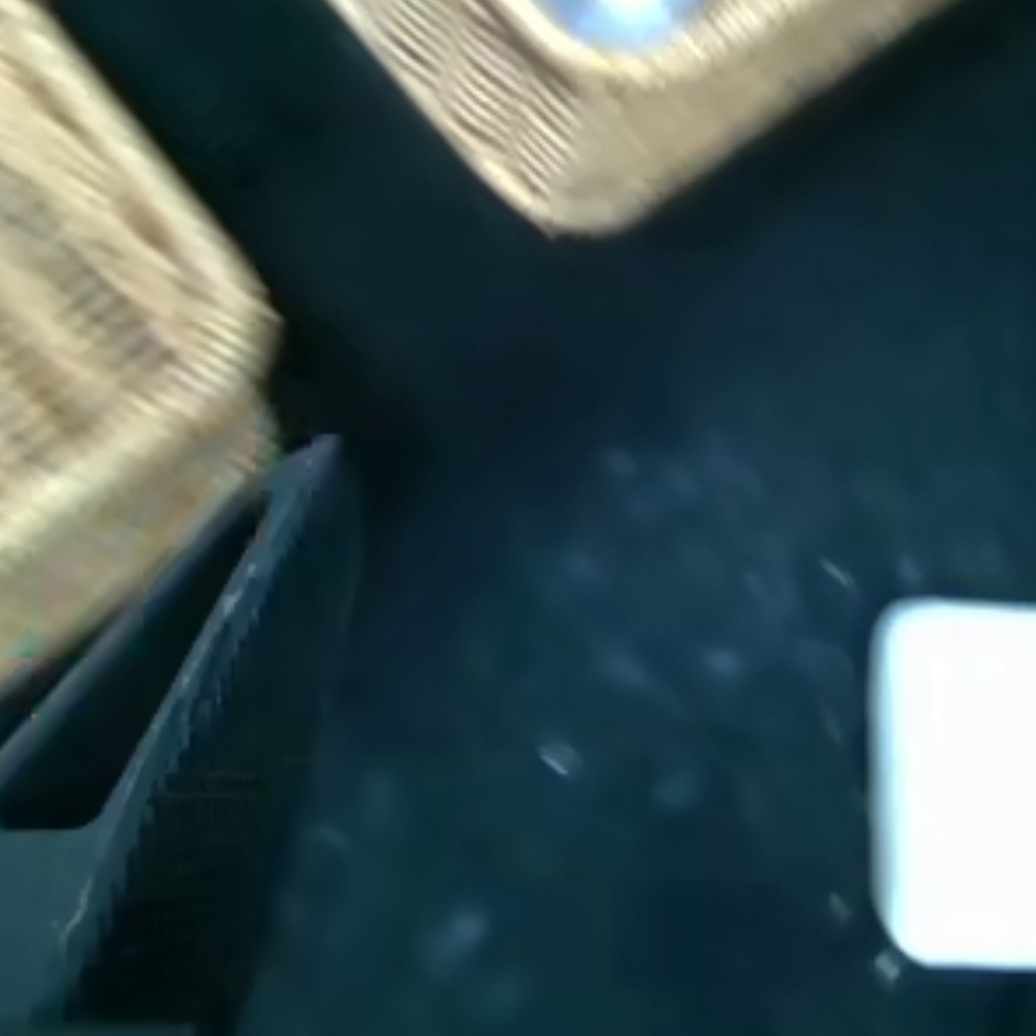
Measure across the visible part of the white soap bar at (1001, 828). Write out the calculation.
Actual size ≈ 8.7 cm
Opposite edges: (1001, 607), (1001, 967)
Size in the image = 967 − 607 = 360 px
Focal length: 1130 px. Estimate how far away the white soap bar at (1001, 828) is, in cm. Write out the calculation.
Distance = focal length × actual size ÷ size in the image = 1130 × 8.7 ÷ 360 = 27.3 cm
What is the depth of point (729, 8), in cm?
26.5
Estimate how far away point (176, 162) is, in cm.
28.7
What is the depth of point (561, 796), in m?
0.267
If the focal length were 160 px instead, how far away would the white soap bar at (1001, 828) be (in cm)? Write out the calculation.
Distance = focal length × actual size ÷ size in the image = 160 × 8.7 ÷ 360 = 3.9 cm
